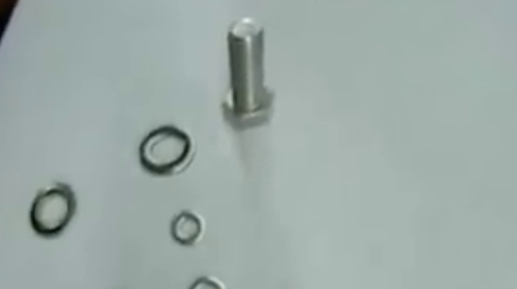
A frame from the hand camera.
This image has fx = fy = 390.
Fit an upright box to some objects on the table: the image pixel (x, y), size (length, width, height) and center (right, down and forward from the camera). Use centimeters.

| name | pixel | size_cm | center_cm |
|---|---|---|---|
| silver metal bolt | [248, 102] | [2.6, 1.8, 6.7] | [-0.6, -3.9, 22.4] |

